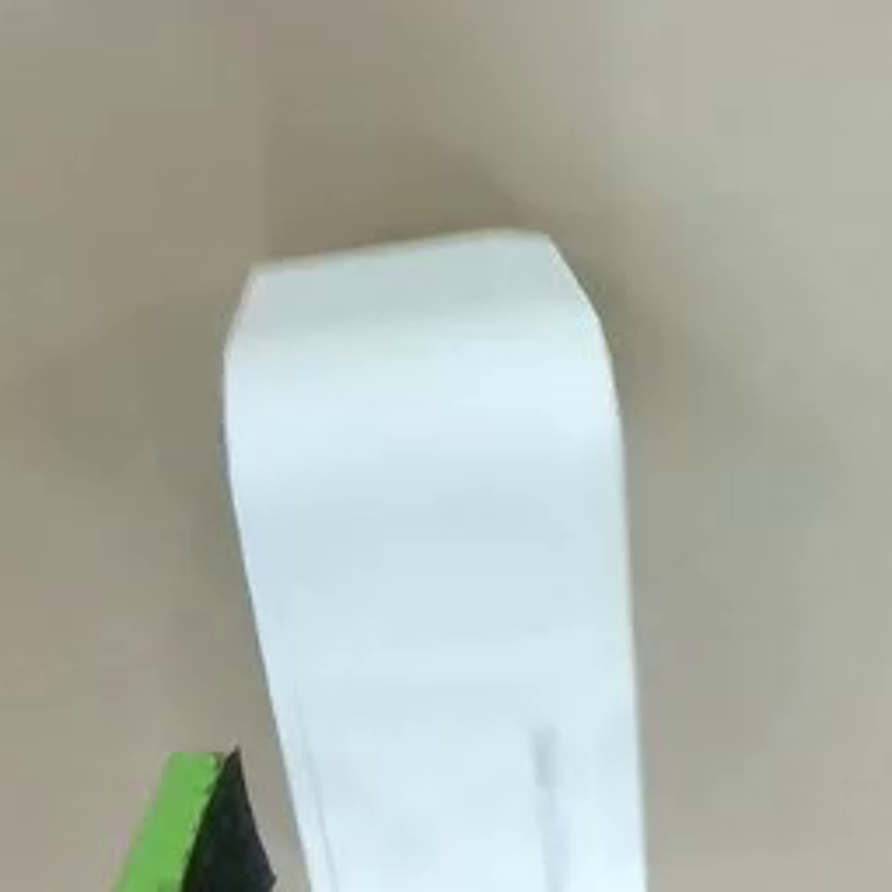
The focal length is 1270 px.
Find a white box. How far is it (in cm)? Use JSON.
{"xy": [442, 638], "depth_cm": 15.6}
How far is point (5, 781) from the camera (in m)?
0.242
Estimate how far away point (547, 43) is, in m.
0.209
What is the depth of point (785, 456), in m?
0.235
